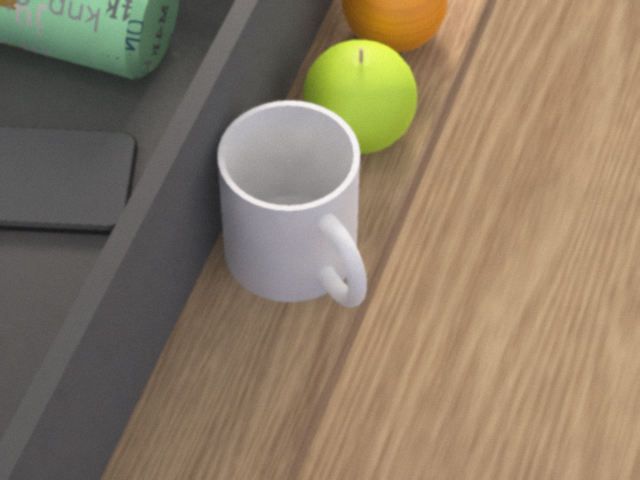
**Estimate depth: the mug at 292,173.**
roughly 1.0 metres

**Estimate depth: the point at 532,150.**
roughly 2.1 metres

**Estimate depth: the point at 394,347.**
roughly 2.0 metres

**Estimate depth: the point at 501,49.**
roughly 2.2 metres

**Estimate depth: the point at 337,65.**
roughly 1.0 metres

